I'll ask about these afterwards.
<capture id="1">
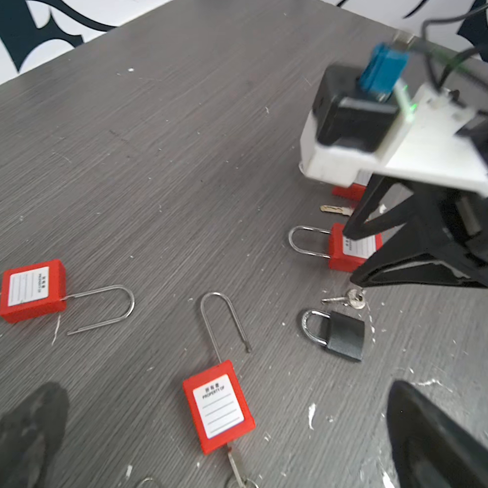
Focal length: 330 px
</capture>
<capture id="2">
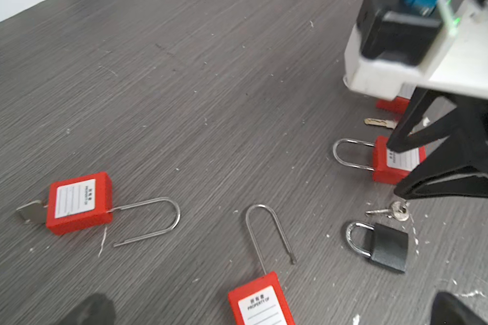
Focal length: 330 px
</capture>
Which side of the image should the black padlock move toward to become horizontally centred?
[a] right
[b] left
[b] left
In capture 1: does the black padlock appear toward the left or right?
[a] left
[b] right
[b] right
